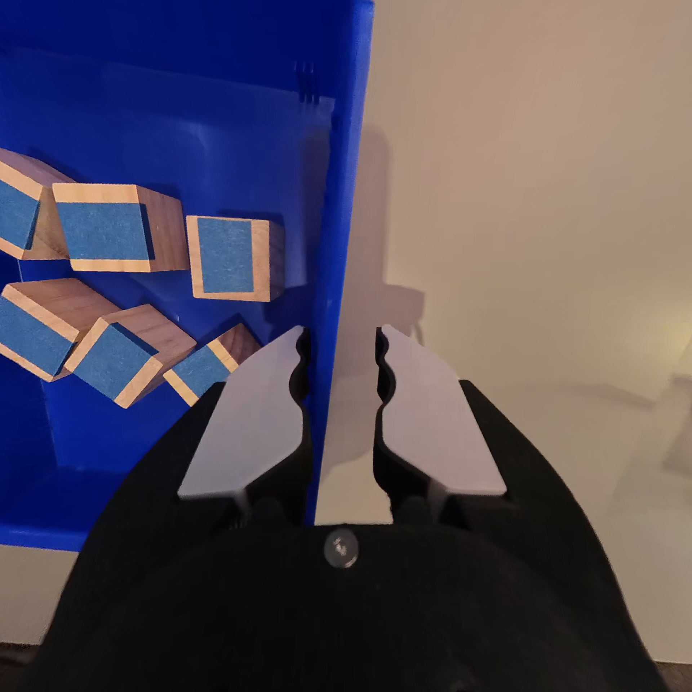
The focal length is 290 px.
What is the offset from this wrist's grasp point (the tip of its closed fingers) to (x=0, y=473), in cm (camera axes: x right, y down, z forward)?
(-22.0, 8.7, 4.0)

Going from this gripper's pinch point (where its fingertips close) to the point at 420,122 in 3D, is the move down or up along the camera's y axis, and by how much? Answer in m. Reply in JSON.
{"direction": "up", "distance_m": 0.117}

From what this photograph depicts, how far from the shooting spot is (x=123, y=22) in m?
0.119

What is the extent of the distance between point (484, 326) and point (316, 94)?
16.4cm

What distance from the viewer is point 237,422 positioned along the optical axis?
80 mm

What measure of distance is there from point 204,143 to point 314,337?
0.129 metres

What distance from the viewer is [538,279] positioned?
0.185 meters

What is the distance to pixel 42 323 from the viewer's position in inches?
5.89

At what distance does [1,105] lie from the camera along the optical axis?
15.4 cm

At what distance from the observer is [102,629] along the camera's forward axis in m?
0.041

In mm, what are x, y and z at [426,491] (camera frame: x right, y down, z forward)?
(18, 33, 65)

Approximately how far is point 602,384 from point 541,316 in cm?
7.2

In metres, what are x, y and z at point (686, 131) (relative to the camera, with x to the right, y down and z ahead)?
(0.188, -0.119, 0.161)

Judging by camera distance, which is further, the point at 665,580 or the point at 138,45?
the point at 665,580

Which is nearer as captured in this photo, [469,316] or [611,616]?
[611,616]

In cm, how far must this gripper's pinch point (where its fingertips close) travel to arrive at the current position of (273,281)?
4.5

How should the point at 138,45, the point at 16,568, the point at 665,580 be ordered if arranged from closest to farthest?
the point at 138,45 → the point at 16,568 → the point at 665,580

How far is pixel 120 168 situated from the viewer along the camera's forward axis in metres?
0.163

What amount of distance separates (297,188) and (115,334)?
4.94 inches

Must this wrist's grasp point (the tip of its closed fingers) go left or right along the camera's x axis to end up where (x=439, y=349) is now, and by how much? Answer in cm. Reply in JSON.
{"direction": "right", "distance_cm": 6.5}

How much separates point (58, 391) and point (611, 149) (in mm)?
382

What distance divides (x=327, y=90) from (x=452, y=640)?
20.0 cm

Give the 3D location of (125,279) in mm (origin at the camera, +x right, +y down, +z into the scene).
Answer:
(-138, -42, 182)

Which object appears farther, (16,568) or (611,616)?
(16,568)

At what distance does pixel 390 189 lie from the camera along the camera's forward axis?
0.169 meters

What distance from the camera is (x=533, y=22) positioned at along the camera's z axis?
147 mm

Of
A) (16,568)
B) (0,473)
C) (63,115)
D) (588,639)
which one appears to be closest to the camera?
(588,639)
